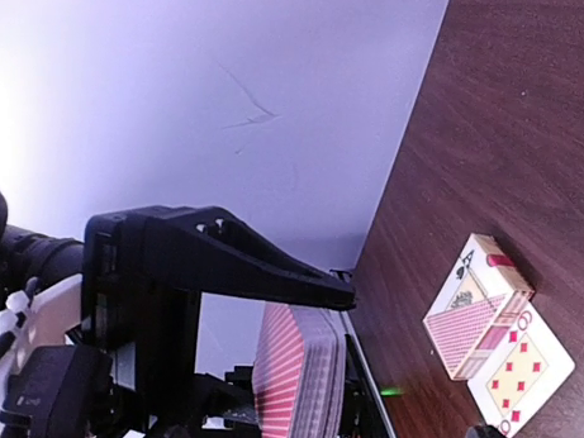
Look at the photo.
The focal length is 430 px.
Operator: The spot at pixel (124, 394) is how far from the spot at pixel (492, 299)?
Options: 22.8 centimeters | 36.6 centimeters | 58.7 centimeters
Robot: 22.8 centimeters
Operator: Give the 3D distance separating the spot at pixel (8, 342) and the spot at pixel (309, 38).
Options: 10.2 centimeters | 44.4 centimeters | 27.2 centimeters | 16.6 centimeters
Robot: 44.4 centimeters
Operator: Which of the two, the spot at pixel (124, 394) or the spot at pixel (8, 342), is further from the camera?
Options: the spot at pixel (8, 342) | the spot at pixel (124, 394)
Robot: the spot at pixel (124, 394)
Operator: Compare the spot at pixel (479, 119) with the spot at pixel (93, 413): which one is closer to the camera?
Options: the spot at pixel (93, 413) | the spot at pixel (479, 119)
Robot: the spot at pixel (93, 413)
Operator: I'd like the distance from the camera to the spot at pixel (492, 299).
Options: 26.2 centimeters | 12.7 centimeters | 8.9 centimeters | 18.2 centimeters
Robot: 26.2 centimeters
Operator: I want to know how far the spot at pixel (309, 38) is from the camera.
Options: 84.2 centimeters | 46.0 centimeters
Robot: 46.0 centimeters
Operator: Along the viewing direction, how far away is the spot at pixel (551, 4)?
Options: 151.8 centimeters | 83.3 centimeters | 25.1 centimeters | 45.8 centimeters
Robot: 25.1 centimeters
